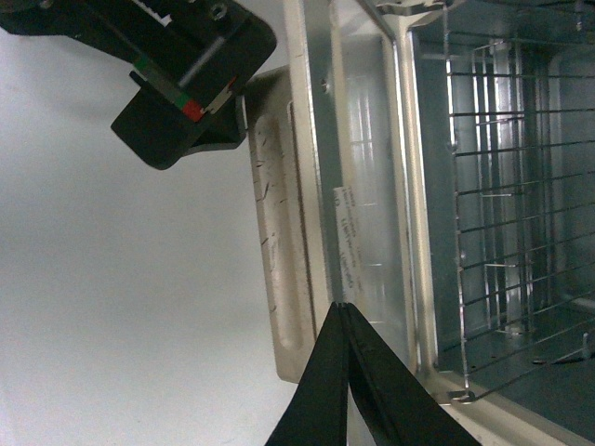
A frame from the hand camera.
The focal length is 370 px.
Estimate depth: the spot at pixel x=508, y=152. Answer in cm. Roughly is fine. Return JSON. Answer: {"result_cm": 33}
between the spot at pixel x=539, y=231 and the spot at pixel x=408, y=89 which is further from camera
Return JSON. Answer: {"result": "spot at pixel x=539, y=231"}
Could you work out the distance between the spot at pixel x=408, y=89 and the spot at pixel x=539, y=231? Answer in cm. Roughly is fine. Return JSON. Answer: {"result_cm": 19}
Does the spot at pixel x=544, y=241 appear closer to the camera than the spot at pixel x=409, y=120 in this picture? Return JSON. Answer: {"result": false}
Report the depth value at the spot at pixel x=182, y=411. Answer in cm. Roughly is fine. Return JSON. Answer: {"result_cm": 27}
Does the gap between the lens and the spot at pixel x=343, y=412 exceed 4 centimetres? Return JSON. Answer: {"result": true}
